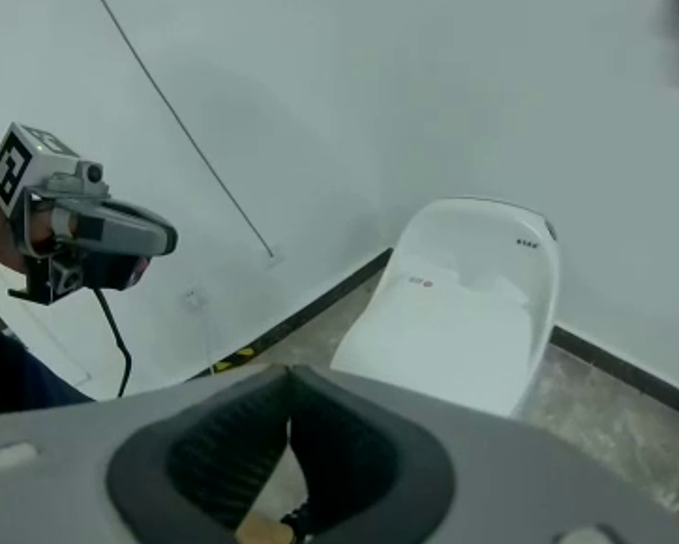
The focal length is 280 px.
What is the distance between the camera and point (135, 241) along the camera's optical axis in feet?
0.568

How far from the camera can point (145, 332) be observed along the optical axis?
2.870 feet

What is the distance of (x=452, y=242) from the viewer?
2.319ft

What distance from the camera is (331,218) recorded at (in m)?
1.197

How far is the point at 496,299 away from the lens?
2.091 ft

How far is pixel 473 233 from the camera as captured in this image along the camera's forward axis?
66.1 cm

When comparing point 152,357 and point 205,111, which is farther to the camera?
point 152,357

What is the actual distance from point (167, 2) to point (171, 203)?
0.624m

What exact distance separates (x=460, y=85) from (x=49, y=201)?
964 mm

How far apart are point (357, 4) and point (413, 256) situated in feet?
2.959

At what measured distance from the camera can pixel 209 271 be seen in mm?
940

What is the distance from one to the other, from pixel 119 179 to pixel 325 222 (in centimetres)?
79.6

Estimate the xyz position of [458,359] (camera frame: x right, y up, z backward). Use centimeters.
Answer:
(24.4, -18.1, -57.5)

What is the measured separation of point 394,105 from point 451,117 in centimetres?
23.2

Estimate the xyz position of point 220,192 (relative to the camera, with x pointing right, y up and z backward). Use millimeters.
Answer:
(-391, 259, -853)

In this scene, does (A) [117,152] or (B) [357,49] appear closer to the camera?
(A) [117,152]

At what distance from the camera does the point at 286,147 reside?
0.935 m

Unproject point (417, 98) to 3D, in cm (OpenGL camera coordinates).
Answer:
(28.4, 57.7, -85.6)

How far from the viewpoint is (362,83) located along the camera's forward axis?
0.979 metres

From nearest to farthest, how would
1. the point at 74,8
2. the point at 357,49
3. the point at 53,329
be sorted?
the point at 74,8, the point at 53,329, the point at 357,49

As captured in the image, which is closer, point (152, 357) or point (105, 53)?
point (105, 53)

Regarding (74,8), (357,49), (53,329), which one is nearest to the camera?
(74,8)

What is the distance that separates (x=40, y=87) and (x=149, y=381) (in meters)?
1.085
